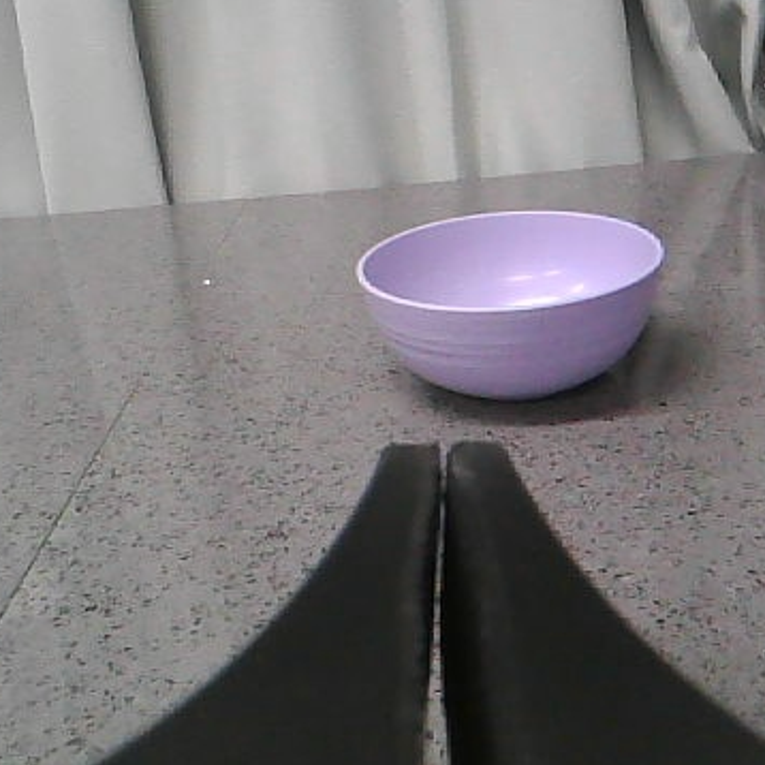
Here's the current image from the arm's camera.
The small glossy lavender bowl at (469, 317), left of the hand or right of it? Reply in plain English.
With respect to the fingers, the small glossy lavender bowl at (469, 317) is located on the right.
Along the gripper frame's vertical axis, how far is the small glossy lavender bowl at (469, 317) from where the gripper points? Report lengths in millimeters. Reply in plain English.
For the arm to point straight at the small glossy lavender bowl at (469, 317), its up/down shift in the tool frame is 99mm down.
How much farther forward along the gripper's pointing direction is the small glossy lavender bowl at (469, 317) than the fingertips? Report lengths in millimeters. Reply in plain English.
In the gripper's forward direction, the gap from the tips to the small glossy lavender bowl at (469, 317) measures 274mm.
